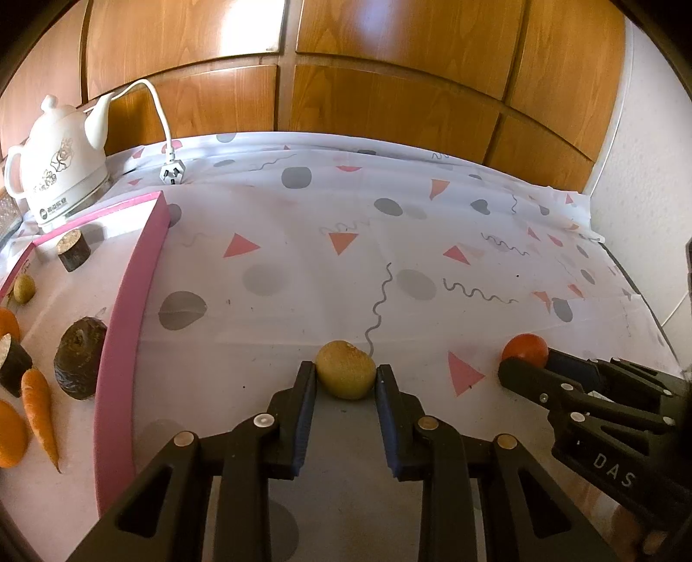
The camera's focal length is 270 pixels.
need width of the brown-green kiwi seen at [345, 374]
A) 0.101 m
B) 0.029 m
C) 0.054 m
B

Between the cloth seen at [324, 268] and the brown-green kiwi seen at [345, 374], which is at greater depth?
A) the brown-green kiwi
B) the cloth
B

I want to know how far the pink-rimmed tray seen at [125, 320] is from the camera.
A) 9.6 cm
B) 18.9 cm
A

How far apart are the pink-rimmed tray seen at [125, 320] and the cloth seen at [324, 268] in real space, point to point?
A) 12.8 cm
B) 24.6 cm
A

